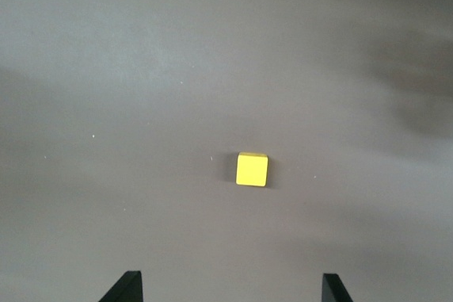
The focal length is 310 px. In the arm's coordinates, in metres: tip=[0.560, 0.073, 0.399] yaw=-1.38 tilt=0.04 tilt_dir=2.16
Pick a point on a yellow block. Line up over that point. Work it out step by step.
Yellow block: pixel (252, 164)
Spot straight below the gripper: (254, 176)
Error right in the image ≈ -0.004 m
Error up in the image ≈ 0.021 m
Image right, in the arm's axes = (cos(yaw), sin(yaw)) = (cos(-1.38), sin(-1.38)) = (0.190, -0.982)
Image up, in the arm's axes = (-sin(yaw), cos(yaw)) = (0.982, 0.190)
Move = error right · image right + error up · image up = -0.004 · (0.190, -0.982) + 0.021 · (0.982, 0.190) = (0.020, 0.008) m
New position = tip + move = (0.560, 0.073) + (0.020, 0.008) = (0.580, 0.081) m
Length of the move = √(0.020² + 0.008²) = 0.022 m
Lined up before the move (within 0.02 m)? 0.022 ≥ 0.02, so no
